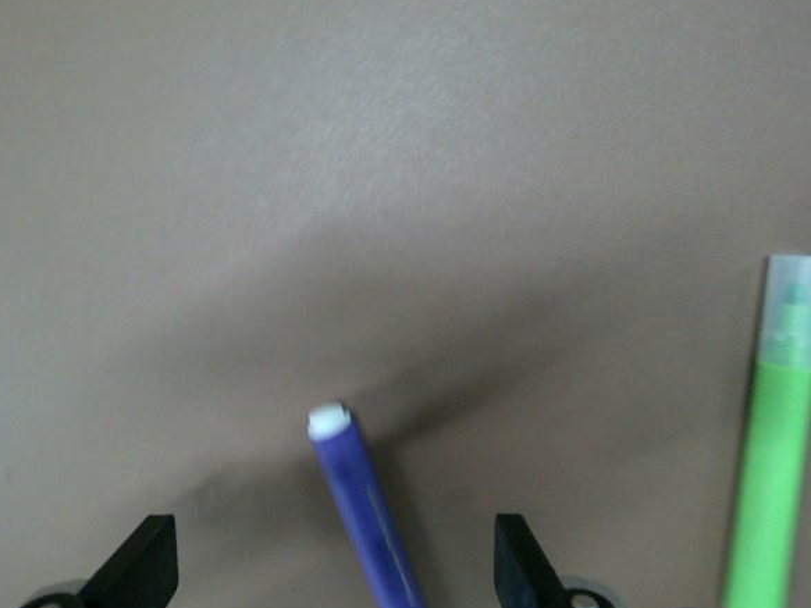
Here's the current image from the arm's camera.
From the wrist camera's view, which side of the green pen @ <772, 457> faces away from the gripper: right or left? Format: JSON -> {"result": "right"}
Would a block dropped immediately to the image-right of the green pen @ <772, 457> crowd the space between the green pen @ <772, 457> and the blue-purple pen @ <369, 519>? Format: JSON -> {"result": "no"}
